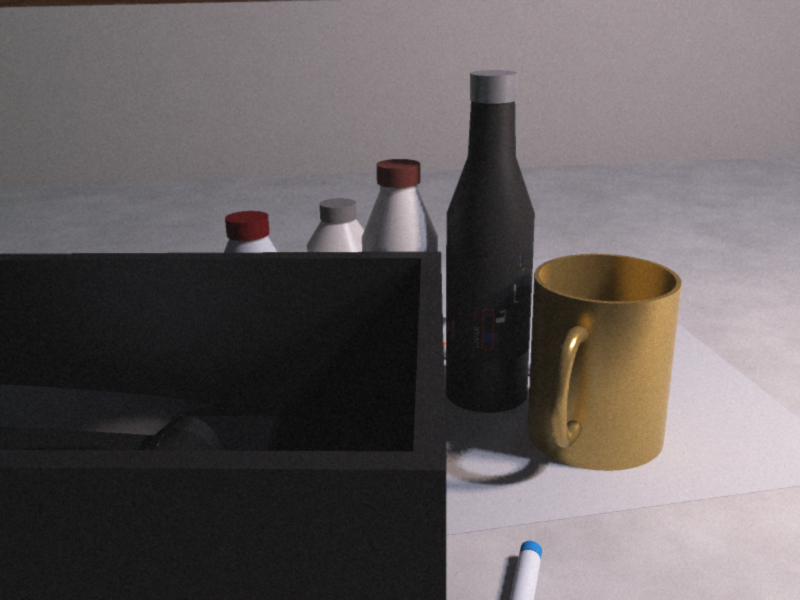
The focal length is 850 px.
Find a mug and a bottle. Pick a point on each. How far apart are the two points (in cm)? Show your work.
Mug: pixel (605, 359), depth ≈ 50.7 cm
Bottle: pixel (489, 258), depth ≈ 56.3 cm
Gap in the image plane ≈ 8.9 cm
Depth gap = 56.3 - 50.7 = 5.6 cm
Total distance = sqrt(gap in the image plane^2 + depth gap^2) = sqrt(8.9^2 + 5.6^2) = 10.5 cm
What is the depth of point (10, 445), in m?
0.571
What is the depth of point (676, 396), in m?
0.624
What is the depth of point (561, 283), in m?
0.575
